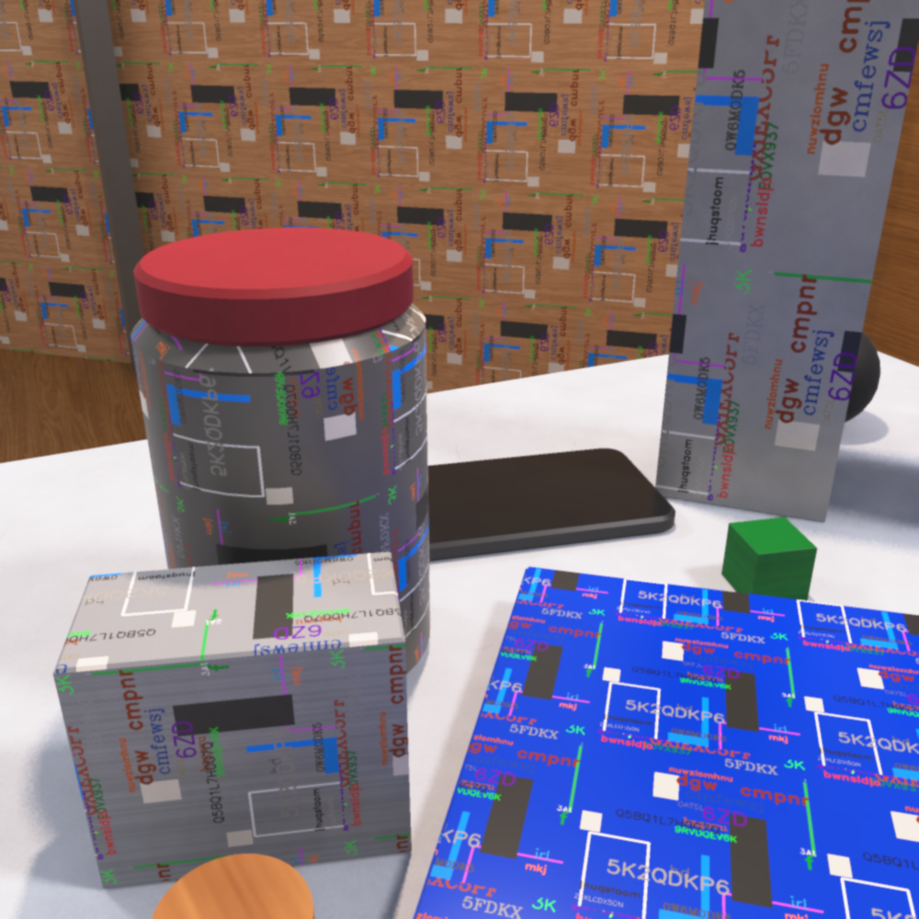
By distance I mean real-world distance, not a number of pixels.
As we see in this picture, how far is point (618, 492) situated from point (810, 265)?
120 millimetres

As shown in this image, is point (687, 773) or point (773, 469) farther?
point (773, 469)

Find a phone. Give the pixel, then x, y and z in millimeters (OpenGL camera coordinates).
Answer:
[540,503], at (35, -19, -397)

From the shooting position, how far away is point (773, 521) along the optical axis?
0.352m

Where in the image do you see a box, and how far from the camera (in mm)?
(239, 714), 215 mm

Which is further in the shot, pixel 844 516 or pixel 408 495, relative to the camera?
pixel 844 516

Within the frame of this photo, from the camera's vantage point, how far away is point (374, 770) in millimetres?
228

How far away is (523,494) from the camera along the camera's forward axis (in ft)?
1.326

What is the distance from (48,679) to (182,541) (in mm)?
83

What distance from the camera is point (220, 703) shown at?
21.3 centimetres

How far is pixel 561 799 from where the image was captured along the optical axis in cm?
23.6

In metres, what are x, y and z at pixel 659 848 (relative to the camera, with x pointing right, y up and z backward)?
(0.048, -0.093, -0.222)

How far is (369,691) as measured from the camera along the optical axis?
0.217 metres

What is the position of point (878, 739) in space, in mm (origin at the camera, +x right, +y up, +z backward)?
(115, -77, -256)

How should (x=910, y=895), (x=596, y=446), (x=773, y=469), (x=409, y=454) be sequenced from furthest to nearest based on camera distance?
1. (x=596, y=446)
2. (x=773, y=469)
3. (x=409, y=454)
4. (x=910, y=895)

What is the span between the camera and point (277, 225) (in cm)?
295.5

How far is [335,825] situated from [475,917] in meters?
0.046

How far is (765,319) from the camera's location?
0.372 metres
